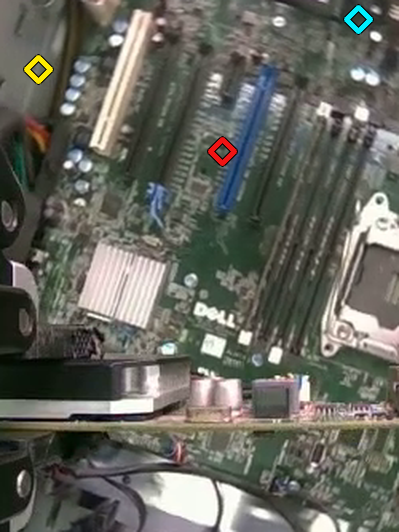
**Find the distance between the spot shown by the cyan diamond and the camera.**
40 centimetres

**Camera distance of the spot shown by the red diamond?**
40 centimetres

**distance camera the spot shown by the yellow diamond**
39 centimetres

